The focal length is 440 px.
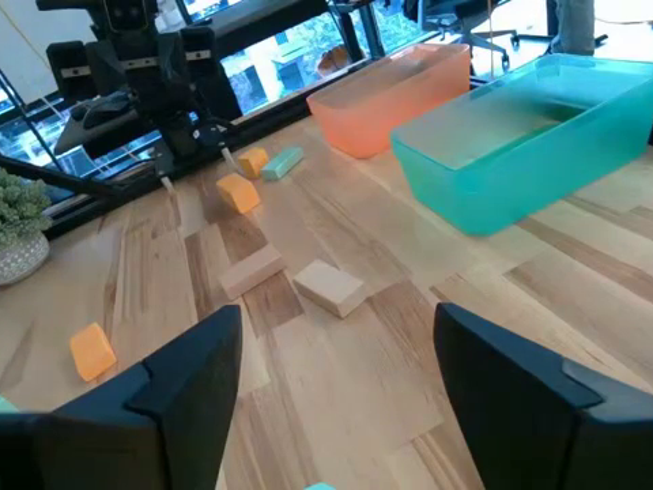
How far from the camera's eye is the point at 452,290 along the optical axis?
0.330 m

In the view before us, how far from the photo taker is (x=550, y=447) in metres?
0.067

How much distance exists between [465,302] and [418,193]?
0.142 m

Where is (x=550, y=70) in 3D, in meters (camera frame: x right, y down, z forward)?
(0.216, -0.169, 0.437)

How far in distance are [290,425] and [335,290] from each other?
4.27 inches

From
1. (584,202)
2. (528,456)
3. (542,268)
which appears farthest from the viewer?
(584,202)

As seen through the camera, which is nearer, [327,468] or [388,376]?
[327,468]

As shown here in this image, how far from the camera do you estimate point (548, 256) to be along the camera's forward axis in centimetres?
32.6

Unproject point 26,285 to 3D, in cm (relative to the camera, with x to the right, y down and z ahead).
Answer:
(-41.6, 5.6, 58.2)

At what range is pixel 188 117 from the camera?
27.07 inches

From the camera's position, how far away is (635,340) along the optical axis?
0.254 meters

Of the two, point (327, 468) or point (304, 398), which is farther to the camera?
point (304, 398)

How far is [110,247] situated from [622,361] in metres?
0.580

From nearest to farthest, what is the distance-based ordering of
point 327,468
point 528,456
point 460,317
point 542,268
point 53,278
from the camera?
point 528,456 < point 460,317 < point 327,468 < point 542,268 < point 53,278

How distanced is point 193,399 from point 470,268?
30.1 centimetres

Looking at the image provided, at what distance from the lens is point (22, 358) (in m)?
0.435

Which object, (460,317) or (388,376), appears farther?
(388,376)

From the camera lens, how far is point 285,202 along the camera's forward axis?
1.726ft

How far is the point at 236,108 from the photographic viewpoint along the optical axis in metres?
1.105

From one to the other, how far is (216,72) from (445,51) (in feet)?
0.974

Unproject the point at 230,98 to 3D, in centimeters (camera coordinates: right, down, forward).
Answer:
(-24.5, -37.2, 110.6)

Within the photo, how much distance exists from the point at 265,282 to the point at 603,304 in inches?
10.27

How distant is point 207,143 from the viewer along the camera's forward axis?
2.391 feet
